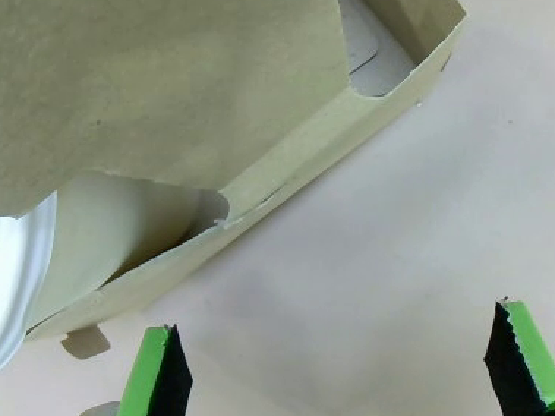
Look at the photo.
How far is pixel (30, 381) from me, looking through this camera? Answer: Approximately 0.266 m.
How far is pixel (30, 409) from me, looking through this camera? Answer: Approximately 0.266 m.
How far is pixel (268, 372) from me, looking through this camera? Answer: Approximately 0.241 m.
